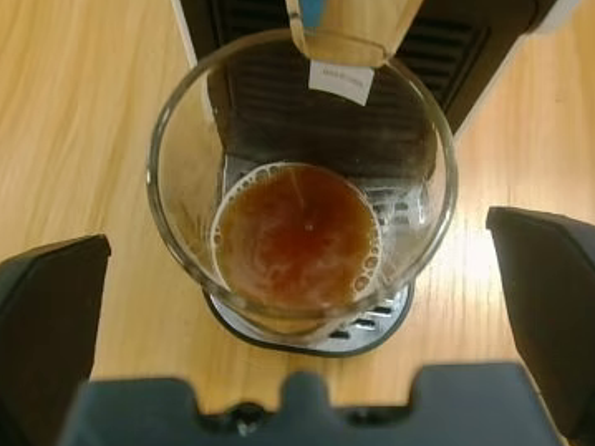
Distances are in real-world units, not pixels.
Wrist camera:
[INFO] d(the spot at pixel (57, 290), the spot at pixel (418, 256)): 7.8 cm.
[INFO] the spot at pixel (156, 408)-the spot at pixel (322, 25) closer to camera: The spot at pixel (156, 408).
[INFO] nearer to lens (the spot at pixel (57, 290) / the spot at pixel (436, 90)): The spot at pixel (57, 290).
